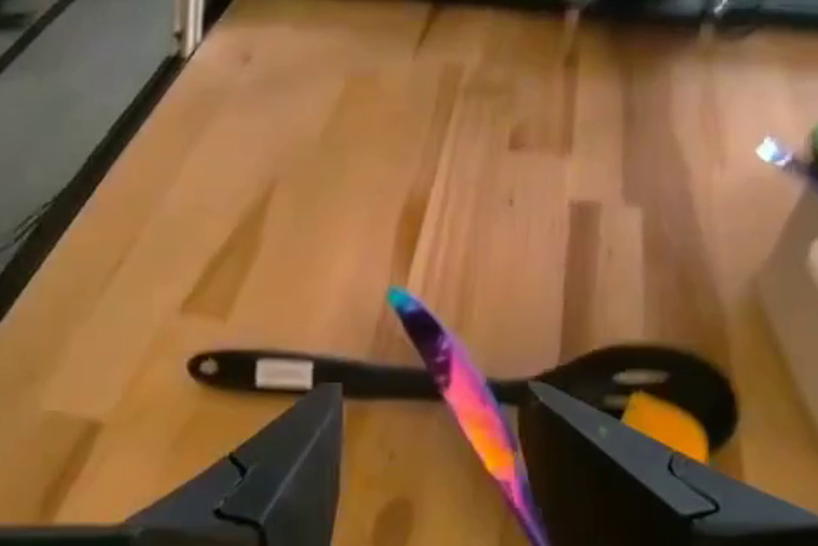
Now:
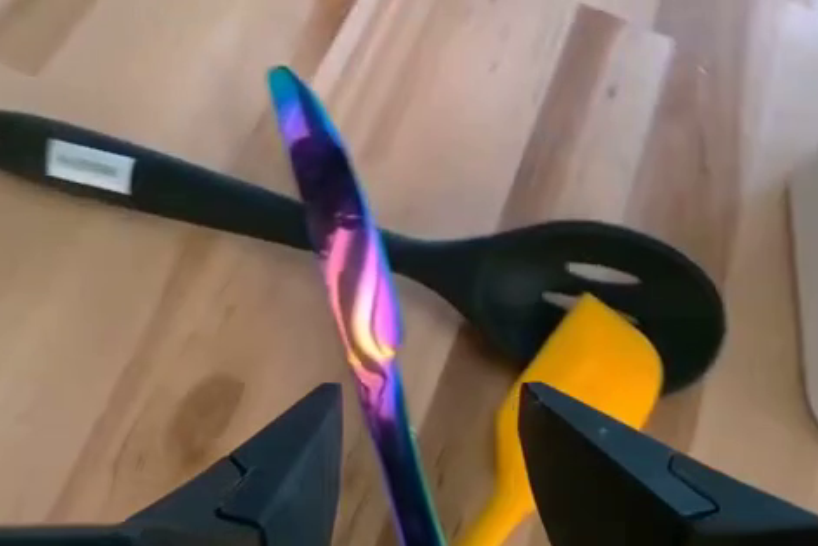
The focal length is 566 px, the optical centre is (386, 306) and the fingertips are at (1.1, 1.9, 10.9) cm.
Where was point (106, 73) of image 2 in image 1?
[271, 310]
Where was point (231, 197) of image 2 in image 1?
[381, 375]
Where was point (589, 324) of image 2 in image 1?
[643, 412]
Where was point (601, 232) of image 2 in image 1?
[631, 348]
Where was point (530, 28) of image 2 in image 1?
[543, 218]
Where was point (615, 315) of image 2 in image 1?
[660, 402]
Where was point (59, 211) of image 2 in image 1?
[263, 408]
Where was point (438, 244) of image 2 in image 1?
[522, 379]
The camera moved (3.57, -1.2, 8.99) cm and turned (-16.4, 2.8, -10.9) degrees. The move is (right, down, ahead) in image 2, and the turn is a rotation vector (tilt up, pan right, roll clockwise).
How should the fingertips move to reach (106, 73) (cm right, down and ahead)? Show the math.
Same point in image 1: (271, 310)
Lens distortion: small
Without the rotation = (271, 310) rotated by (16.4, -2.8, 10.9) degrees = (253, 117)
Disparity in x = 253 - 106 = 147 px
Pixels from centre = 253 - 386 = -133 px
Depth = (focal length * move right - pixels from centre * move ahead) / disparity = (566 * 3.57 - (-133) * 8.99) / 147 = (2020.62 - (-1195.67)) / 147 = 3216.29 / 147 = 21.9 cm
Right of the camera = (x - centre x) * depth / focal length = (106 - 386) * 21.9 / 566 = -10.8 cm
Down from the camera = (y - centre y) * depth / focal length = (73 - 306) * 21.9 / 566 = -9.0 cm
From the fingertips = (right, down, depth) - fingertips = (-10.8, -9.0, 21.9) - (1.1, 1.9, 10.9) = (-11.9, -10.9, 11.0) cm
If I closed now, would that point be between the fingertips? no
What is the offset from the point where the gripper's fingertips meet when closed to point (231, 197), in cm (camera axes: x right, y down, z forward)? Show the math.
Same point in image 1: (381, 375)
Lens distortion: small
Without the rotation = (381, 375) rotated by (16.4, -2.8, 10.9) degrees = (356, 208)
Disparity in x = 356 - 231 = 125 px
Pixels from centre = 356 - 386 = -30 px
Depth = (focal length * move right - pixels from centre * move ahead) / disparity = (566 * 3.57 - (-30) * 8.99) / 125 = (2020.62 - (-269.7)) / 125 = 2290.32 / 125 = 18.3 cm
Right of the camera = (x - centre x) * depth / focal length = (231 - 386) * 18.3 / 566 = -5.0 cm
Down from the camera = (y - centre y) * depth / focal length = (197 - 306) * 18.3 / 566 = -3.5 cm
From the fingertips = (right, down, depth) - fingertips = (-5.0, -3.5, 18.3) - (1.1, 1.9, 10.9) = (-6.1, -5.4, 7.4) cm
If I closed now, would that point be between the fingertips? no
